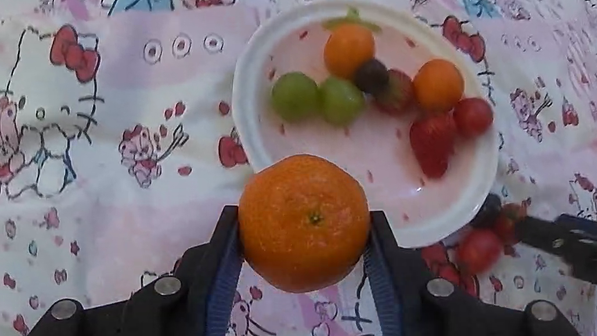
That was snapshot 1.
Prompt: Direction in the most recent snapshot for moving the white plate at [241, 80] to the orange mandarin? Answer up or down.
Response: down

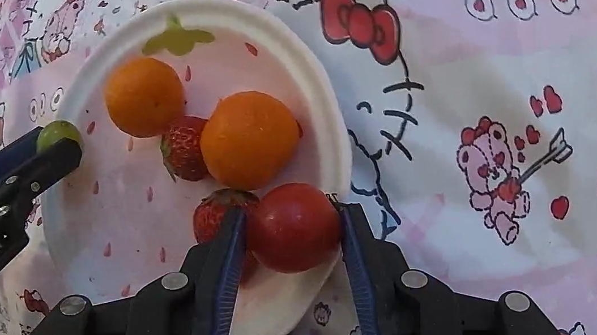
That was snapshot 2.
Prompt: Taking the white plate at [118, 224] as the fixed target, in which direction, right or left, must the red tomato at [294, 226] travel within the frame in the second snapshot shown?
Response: left

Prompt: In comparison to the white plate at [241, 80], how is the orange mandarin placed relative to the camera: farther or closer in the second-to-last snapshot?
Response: closer

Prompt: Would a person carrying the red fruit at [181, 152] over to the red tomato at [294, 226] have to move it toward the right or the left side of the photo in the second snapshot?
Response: right

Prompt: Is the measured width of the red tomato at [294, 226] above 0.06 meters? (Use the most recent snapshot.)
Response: no

